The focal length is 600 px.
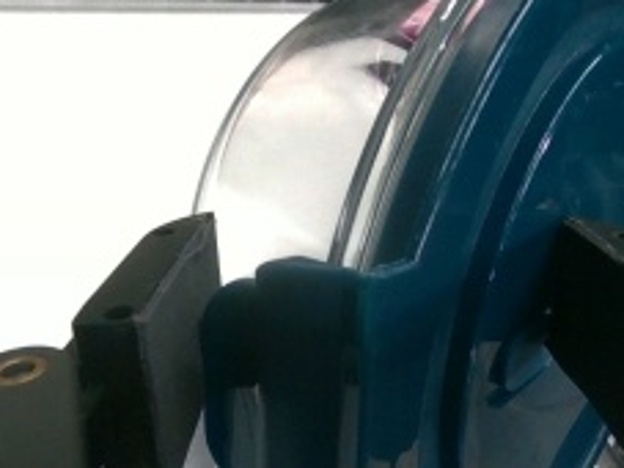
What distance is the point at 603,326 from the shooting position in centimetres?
8.8

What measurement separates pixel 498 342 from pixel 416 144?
0.038m

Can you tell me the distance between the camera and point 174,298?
0.274ft

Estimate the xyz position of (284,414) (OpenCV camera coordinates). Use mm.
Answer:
(-4, 25, 80)

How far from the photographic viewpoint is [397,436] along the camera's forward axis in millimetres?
81

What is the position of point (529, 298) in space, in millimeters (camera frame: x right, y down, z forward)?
(38, 11, 101)

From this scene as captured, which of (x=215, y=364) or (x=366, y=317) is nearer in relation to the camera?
(x=366, y=317)

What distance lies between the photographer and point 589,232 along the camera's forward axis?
0.311 feet

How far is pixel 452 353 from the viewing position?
0.288ft

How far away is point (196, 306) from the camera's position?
9.2 cm

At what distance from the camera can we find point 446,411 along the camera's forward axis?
90 mm

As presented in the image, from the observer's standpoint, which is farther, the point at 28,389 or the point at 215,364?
the point at 215,364

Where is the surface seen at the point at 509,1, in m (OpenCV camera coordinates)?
(0.028, -0.033, 0.084)

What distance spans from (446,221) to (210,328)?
0.039 metres

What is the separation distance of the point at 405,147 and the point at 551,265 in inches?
1.61

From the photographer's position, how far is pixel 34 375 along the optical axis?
72mm

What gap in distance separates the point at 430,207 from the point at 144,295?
0.128 ft

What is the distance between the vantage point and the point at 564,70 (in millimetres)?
95

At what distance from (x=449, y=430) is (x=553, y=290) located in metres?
0.034
